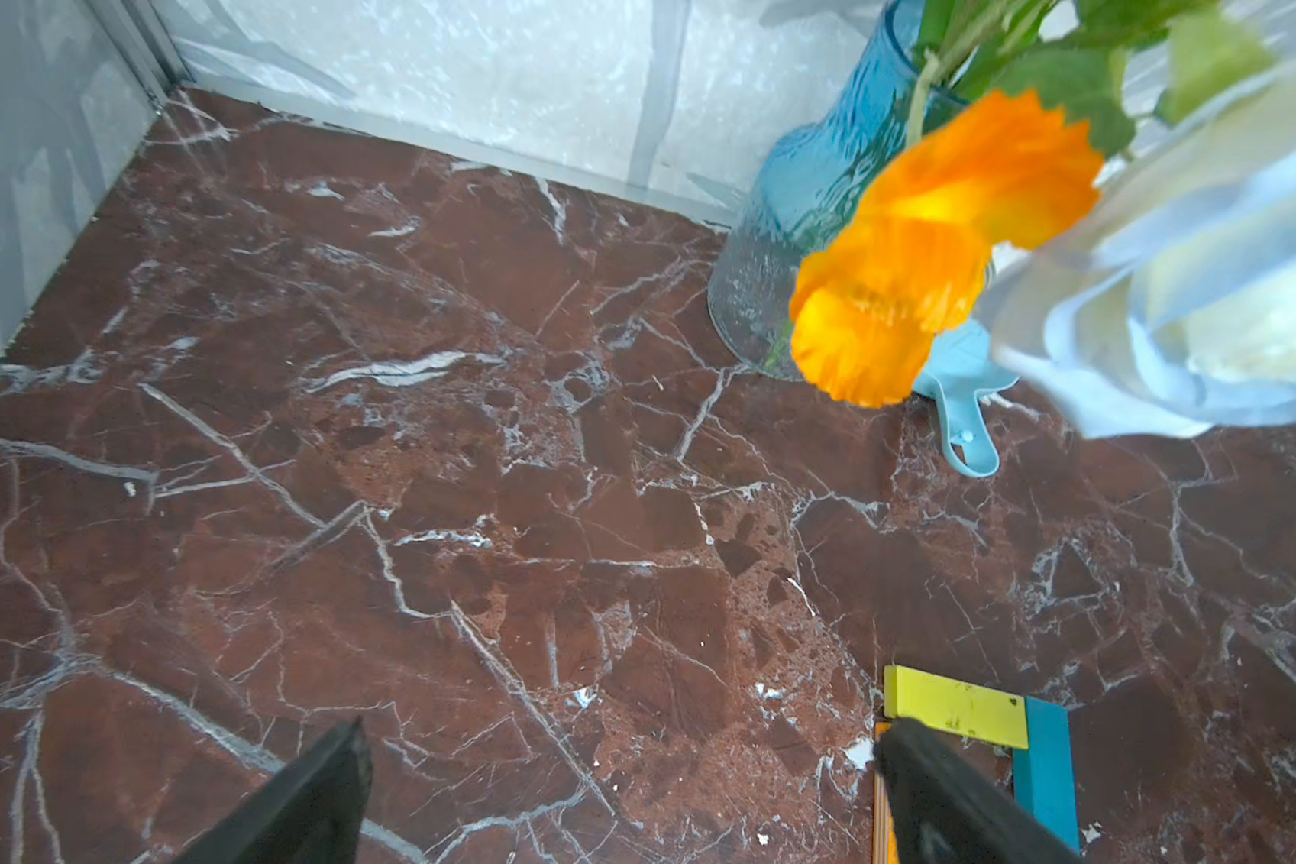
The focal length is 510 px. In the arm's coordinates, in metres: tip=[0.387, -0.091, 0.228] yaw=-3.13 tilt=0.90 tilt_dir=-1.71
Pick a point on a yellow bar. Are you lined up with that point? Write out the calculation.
Yellow bar: at (957, 708)
Spot straight below the gripper: (552, 713)
Gap right in the image ≈ 0.249 m
Gap up in the image ≈ 0.002 m
Image right, in the arm's axes = (cos(yaw), sin(yaw)) = (cos(-3.13), sin(-3.13)) = (-1.000, -0.012)
Image up, in the arm's axes = (-sin(yaw), cos(yaw)) = (0.012, -1.000)
Move = gap right × image right + gap up × image up = 0.249 × (-1.000, -0.012) + 0.002 × (0.012, -1.000) = (-0.249, -0.005) m
New position = tip + move = (0.387, -0.091) + (-0.249, -0.005) = (0.138, -0.096) m
Length of the move = √((-0.249)² + (-0.005)²) = 0.249 m
Lined up (within 0.02 m)? 0.249 ≥ 0.02, so no
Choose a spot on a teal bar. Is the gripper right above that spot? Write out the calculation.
Teal bar: at (1043, 765)
Spot straight below the gripper: (552, 713)
Gap right in the image ≈ 0.302 m
Gap up in the image ≈ -0.028 m
Image right, in the arm's axes = (cos(yaw), sin(yaw)) = (cos(-3.13), sin(-3.13)) = (-1.000, -0.012)
Image up, in the arm's axes = (-sin(yaw), cos(yaw)) = (0.012, -1.000)
Move = gap right × image right + gap up × image up = 0.302 × (-1.000, -0.012) + (-0.028) × (0.012, -1.000) = (-0.302, 0.024) m
New position = tip + move = (0.387, -0.091) + (-0.302, 0.024) = (0.085, -0.067) m
Length of the move = √((-0.302)² + 0.024²) = 0.303 m
Lined up (within 0.02 m)? 0.303 ≥ 0.02, so no
